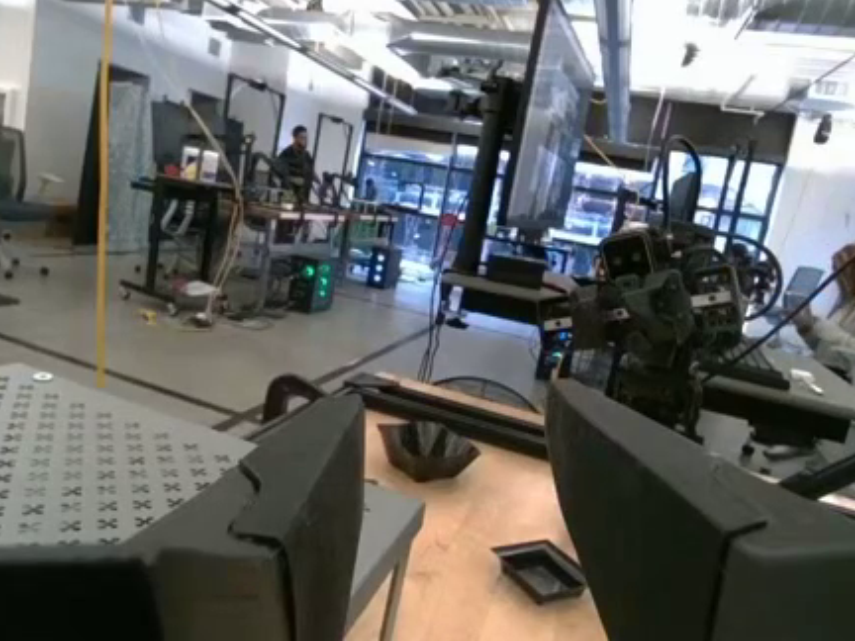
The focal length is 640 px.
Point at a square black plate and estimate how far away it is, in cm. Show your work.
Pixel: (537, 564)
Edge pixels: (516, 545), (571, 596)
Size in pixels = sqrt((571 - 516)^2 + (596 - 545)^2) = 75 px
Actual size ≈ 5.9 cm
Depth = focal length * actual size / size in pixels = 640 * 5.9 / 75 = 50.3 cm
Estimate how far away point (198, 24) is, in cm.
538.9
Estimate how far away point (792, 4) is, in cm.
398.7
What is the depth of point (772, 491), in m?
0.066
